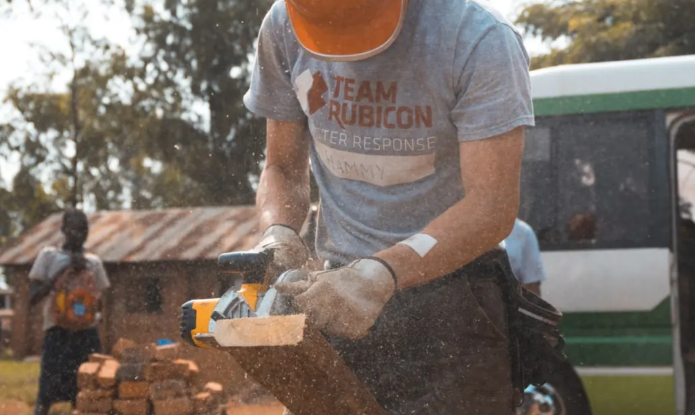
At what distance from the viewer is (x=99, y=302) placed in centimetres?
679

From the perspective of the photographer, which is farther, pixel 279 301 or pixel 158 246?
pixel 158 246

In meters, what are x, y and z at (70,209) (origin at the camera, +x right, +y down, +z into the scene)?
(-1.84, 0.02, 6.90)

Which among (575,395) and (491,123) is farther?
(575,395)

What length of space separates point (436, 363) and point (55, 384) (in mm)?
4973

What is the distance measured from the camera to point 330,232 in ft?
7.82

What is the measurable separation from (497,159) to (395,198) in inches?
10.7

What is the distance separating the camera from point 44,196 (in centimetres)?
2988

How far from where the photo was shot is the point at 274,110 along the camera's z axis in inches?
96.7

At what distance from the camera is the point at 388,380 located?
2.20m

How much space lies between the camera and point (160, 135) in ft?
83.3

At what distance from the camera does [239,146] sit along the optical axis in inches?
944

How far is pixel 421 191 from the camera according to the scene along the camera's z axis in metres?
2.24

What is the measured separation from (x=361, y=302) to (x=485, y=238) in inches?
12.9

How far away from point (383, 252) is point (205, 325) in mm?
372

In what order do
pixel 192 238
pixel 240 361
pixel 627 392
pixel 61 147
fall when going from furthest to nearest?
pixel 61 147
pixel 192 238
pixel 627 392
pixel 240 361

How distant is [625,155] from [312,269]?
4451mm

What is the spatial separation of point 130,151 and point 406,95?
26.2 metres

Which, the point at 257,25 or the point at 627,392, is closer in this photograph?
the point at 627,392

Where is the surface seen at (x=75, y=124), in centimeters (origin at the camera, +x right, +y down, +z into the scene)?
(-744, -226, 2839)

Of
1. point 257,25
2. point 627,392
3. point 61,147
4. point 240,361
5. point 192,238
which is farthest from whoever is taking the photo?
point 61,147

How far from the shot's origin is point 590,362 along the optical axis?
21.4 feet

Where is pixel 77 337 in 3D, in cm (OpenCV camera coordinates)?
(-175, 84, 677)
